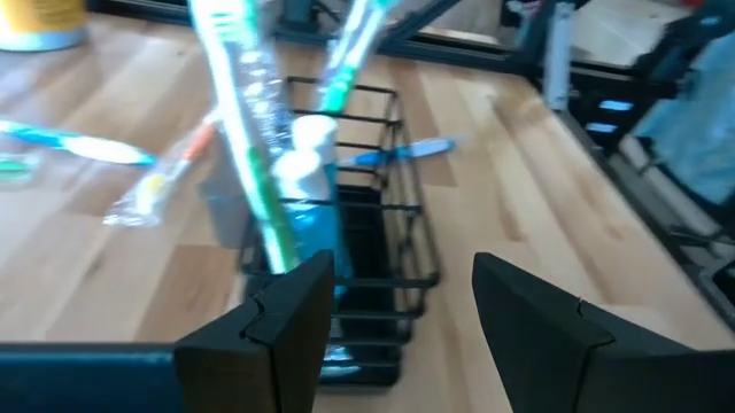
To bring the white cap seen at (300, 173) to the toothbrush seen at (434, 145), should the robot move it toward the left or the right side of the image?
right

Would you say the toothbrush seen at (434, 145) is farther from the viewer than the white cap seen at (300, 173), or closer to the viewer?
farther

